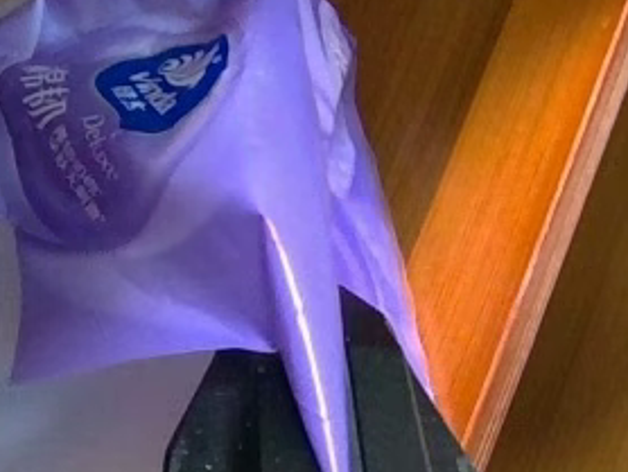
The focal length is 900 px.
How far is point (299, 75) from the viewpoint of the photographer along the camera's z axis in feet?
0.36

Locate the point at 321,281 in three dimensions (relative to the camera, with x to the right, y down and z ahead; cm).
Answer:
(0.1, 0.4, 8.8)

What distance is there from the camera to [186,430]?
0.256ft

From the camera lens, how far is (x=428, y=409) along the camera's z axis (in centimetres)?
8.3

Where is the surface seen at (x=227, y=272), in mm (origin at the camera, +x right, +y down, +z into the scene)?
(-9, 4, 92)

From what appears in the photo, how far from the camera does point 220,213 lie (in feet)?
0.31

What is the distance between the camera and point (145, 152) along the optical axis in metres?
0.10

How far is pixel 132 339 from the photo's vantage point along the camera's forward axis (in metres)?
0.10

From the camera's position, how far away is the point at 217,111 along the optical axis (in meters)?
0.10

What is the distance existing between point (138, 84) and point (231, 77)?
1.6 centimetres

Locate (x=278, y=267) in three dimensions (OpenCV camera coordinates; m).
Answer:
(-0.004, 0.003, 0.087)

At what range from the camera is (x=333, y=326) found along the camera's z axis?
0.275ft

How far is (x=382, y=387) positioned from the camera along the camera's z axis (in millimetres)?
85

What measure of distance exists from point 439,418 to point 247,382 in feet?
0.06
